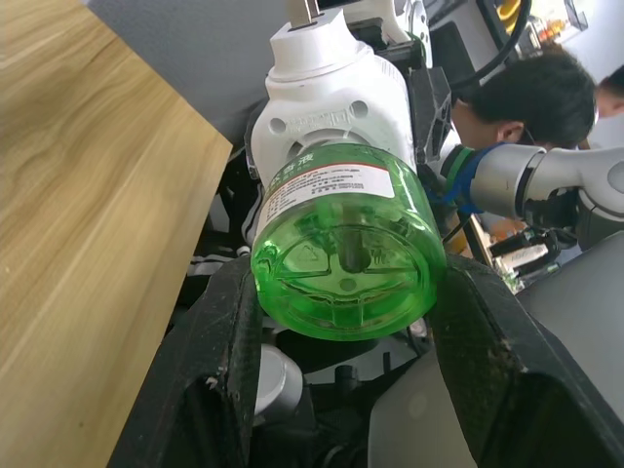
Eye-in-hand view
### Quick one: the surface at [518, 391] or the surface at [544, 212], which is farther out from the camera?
the surface at [544, 212]

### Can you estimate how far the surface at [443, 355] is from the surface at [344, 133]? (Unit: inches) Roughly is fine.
3 inches

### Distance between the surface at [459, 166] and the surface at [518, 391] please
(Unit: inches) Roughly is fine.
13 inches

